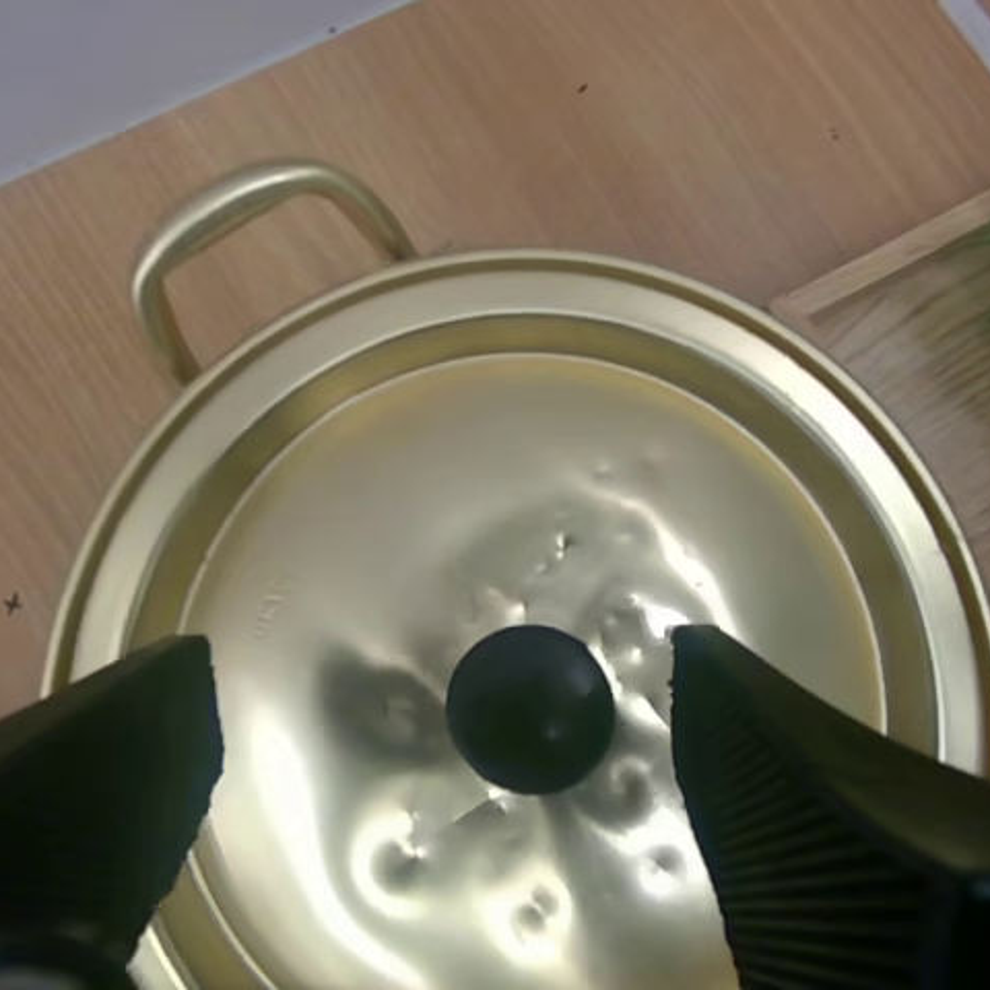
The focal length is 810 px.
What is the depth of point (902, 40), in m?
0.262
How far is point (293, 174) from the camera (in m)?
0.144
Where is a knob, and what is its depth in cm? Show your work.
Location: (526, 708)
Edges: (482, 638), (579, 782)
Size in the image = √((579 − 482)² + (782 − 638)²) = 174 px
Real size ≈ 2.7 cm
Distance from the camera = focal length × real size / size in the image = 810 × 2.7 / 174 = 12.6 cm
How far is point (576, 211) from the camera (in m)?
0.246
